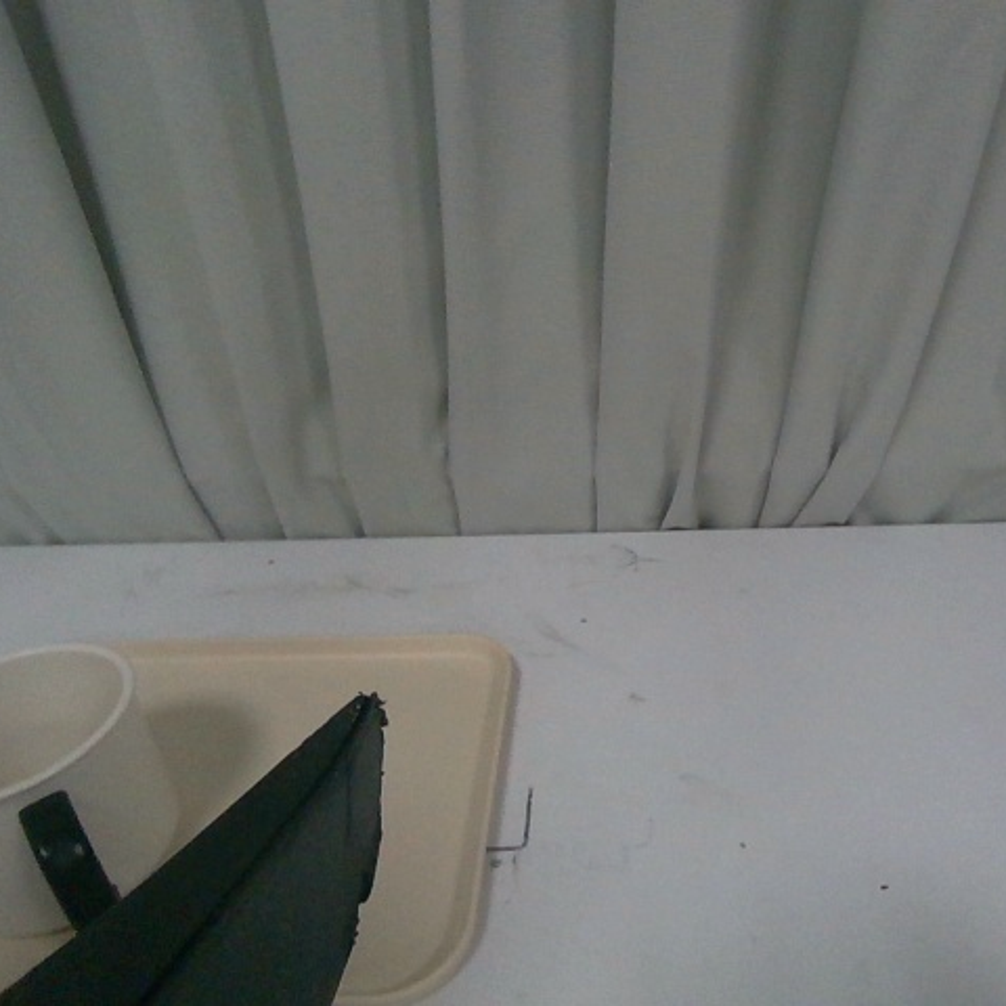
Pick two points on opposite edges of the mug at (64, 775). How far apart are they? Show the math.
Actual size: about 11.9 cm
Endpoints: (64, 646), (64, 927)
Apparent size = 927 - 646 = 281 px
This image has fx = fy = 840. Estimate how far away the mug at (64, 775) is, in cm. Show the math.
Distance from the camera = focal length * actual size / apparent size = 840 * 11.9 / 281 = 35.6 cm
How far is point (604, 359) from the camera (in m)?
0.526
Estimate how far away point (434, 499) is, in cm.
60.1
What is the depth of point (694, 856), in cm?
38.7
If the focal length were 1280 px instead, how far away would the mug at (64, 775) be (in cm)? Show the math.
Distance from the camera = focal length * actual size / apparent size = 1280 * 11.9 / 281 = 54.2 cm
